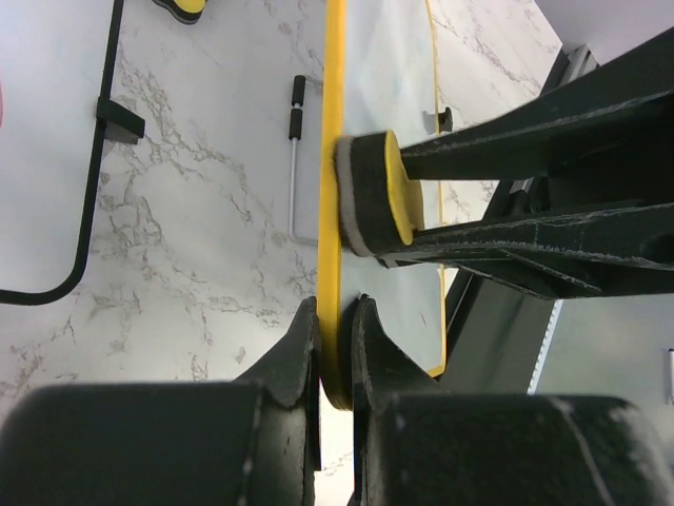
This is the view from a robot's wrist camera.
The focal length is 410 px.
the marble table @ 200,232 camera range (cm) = 29.4
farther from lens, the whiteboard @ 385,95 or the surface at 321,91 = surface at 321,91
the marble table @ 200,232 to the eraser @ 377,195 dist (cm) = 20.7
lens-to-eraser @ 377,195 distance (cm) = 12.1
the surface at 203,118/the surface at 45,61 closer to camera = surface at 45,61
